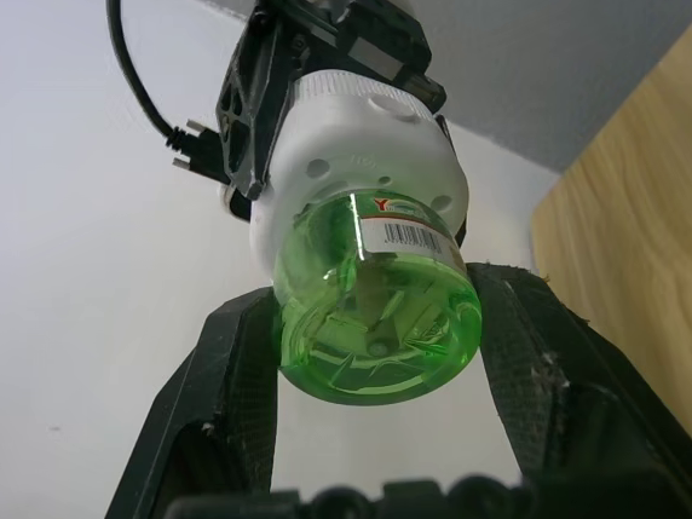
- lens-to-bottle at (374,311) distance: 9 centimeters
- measured depth of the spot at (338,334): 9 centimeters
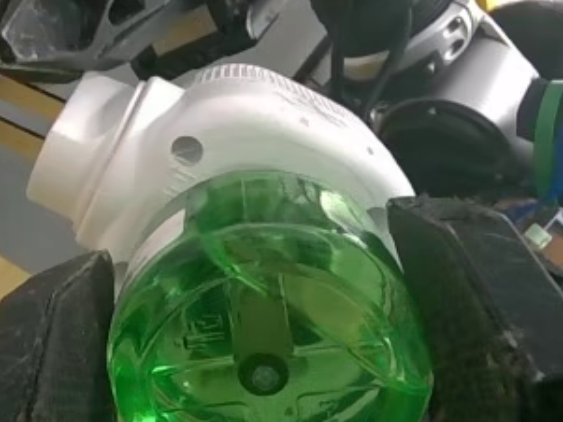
- lens-to-green liquid bottle at (270,340) distance: 10 centimeters
- measured depth of the spot at (490,310): 7 centimeters
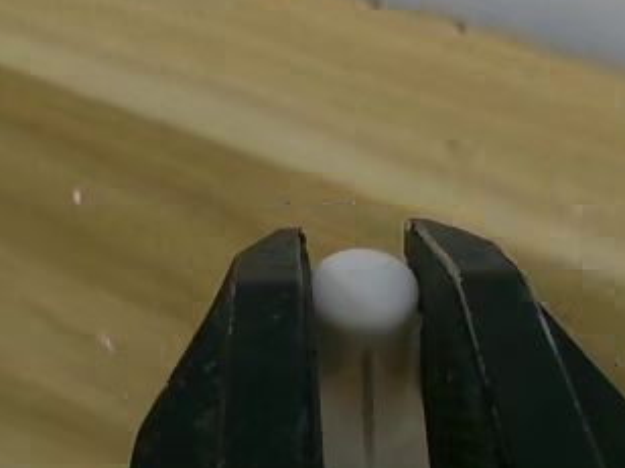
- lens-to-spot at (459,373) distance: 7 centimeters
- measured depth of the spot at (557,193): 15 centimeters
